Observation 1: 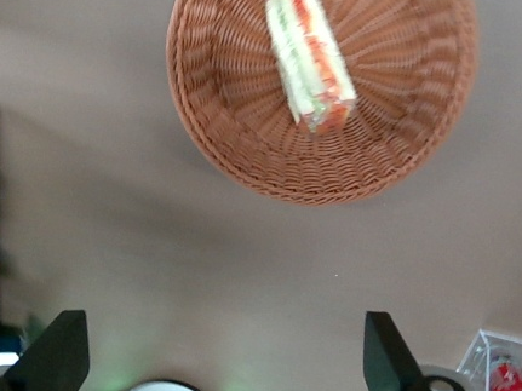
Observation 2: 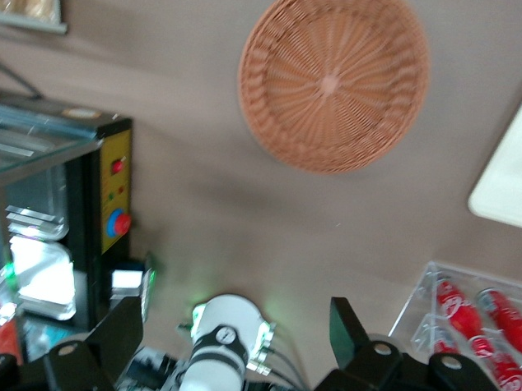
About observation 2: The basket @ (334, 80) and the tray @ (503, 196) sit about 14.9 inches from each other.
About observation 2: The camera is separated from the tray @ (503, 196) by 22.9 inches.
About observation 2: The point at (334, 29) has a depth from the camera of 20.3 inches.
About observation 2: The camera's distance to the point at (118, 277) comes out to 27.3 inches.
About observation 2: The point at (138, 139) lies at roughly 25.4 inches from the camera.
